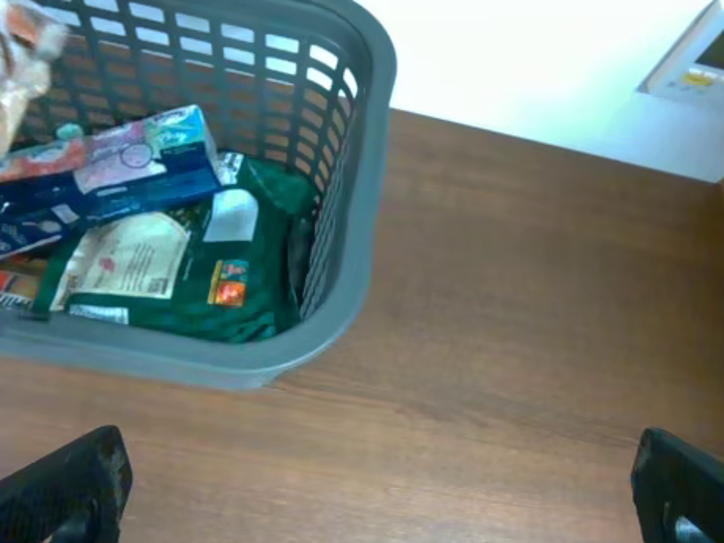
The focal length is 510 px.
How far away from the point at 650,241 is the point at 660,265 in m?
0.04

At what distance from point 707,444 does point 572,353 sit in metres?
0.19

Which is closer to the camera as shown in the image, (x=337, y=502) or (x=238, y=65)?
(x=238, y=65)

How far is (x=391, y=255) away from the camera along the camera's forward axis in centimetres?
62.4

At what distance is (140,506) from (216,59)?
40.8 cm

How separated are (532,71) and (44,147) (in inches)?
21.56

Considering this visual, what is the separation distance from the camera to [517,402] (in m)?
0.57

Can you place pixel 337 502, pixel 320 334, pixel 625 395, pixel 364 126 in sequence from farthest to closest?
1. pixel 625 395
2. pixel 337 502
3. pixel 364 126
4. pixel 320 334

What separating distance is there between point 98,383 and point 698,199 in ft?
2.73

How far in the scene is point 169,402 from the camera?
20.36 inches

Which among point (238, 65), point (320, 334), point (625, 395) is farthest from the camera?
point (625, 395)

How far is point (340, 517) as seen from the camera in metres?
0.49

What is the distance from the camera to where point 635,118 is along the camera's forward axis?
26.61 inches

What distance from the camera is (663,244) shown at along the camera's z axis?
0.70 meters

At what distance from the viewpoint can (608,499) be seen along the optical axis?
1.768ft

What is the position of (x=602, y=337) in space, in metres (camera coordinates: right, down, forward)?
(0.299, 0.082, 0.621)

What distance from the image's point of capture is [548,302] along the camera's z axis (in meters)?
0.63

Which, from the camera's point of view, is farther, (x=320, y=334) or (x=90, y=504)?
(x=320, y=334)

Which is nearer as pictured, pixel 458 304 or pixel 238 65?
pixel 238 65

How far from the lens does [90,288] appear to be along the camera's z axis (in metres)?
0.43

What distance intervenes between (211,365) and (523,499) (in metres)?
0.41

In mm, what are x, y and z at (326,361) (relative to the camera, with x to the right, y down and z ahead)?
(-38, 97, 558)

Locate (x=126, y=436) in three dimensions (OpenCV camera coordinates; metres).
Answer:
(-0.225, 0.159, 0.499)
